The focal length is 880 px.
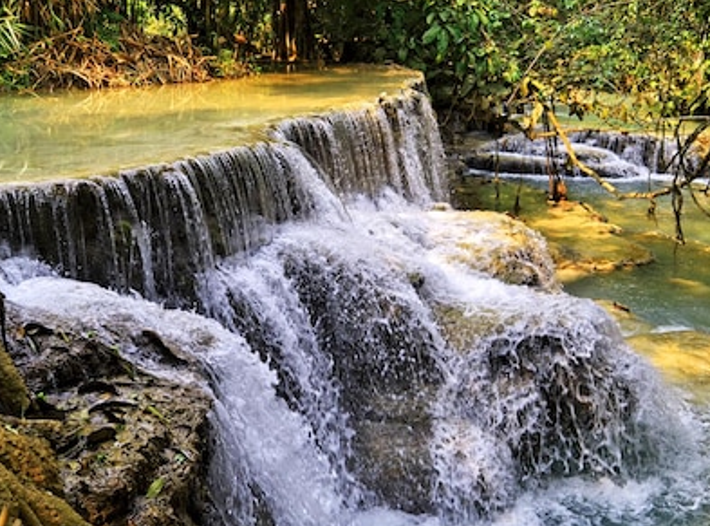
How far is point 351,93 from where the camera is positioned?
9352 mm

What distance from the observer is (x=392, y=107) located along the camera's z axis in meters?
8.85

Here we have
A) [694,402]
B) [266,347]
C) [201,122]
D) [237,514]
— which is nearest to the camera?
[237,514]

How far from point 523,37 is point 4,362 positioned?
794cm

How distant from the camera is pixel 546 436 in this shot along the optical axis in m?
5.66

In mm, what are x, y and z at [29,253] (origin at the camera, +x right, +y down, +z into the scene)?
(-1687, -51, 4739)

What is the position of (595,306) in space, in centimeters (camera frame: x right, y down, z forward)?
(172, 31, 624)

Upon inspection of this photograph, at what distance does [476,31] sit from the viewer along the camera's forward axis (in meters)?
10.7

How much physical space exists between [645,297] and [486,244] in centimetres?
234

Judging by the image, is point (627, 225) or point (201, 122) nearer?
point (201, 122)

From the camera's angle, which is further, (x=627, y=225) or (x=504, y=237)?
(x=627, y=225)

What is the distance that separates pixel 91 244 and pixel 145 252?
32 centimetres

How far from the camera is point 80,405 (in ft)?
10.5

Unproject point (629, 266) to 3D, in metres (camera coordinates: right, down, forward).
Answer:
(2.94, 0.04, 9.28)

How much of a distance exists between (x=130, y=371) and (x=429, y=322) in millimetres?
2761

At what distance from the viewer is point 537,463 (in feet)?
18.4

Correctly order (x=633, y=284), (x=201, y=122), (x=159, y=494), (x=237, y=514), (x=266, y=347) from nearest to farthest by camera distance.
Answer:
(x=159, y=494) < (x=237, y=514) < (x=266, y=347) < (x=201, y=122) < (x=633, y=284)

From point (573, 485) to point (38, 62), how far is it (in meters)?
7.29

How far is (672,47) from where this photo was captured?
26.7ft

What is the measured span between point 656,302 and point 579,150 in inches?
243

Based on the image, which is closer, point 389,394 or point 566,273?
point 389,394

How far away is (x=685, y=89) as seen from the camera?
8.05 m

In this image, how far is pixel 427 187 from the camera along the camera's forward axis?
959cm
